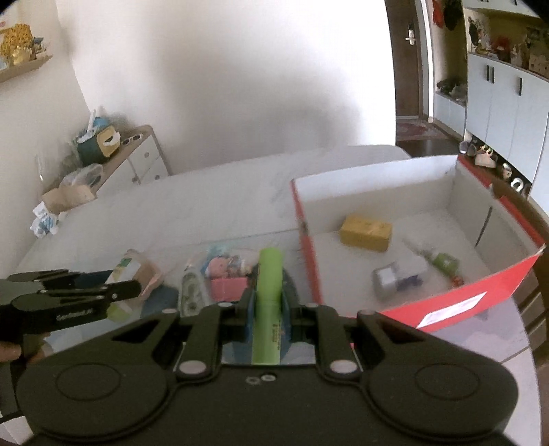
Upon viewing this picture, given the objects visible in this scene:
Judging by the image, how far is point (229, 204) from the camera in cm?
51.6

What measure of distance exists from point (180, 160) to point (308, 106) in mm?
733

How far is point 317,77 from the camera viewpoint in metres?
1.022

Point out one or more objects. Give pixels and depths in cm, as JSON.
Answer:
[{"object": "wooden sideboard", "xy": [130, 154], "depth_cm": 97.0}, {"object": "small green bottle", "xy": [443, 262], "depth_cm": 28.1}, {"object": "green marker", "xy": [269, 302], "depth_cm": 13.2}, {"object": "yellow block", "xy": [365, 232], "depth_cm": 33.4}, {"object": "red box", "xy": [446, 302], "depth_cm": 17.7}, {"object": "correction tape", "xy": [189, 295], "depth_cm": 32.7}]

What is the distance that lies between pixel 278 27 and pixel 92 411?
1.261 m

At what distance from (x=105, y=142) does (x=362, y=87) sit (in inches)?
48.60

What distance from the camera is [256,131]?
47.70 inches

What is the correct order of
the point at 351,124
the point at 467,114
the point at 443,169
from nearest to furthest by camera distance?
the point at 443,169
the point at 351,124
the point at 467,114

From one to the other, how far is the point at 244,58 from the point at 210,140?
464mm

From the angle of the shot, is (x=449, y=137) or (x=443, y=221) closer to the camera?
(x=443, y=221)

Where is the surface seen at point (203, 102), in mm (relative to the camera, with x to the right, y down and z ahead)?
(-323, -649, 1098)

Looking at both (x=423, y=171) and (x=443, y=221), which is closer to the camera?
(x=423, y=171)

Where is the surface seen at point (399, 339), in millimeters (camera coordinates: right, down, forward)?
(43, 35, 72)

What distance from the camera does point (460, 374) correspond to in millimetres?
43

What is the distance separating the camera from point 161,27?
811mm

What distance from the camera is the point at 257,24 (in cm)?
84.2

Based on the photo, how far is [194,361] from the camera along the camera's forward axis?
58 millimetres

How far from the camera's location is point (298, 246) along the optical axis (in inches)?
15.29
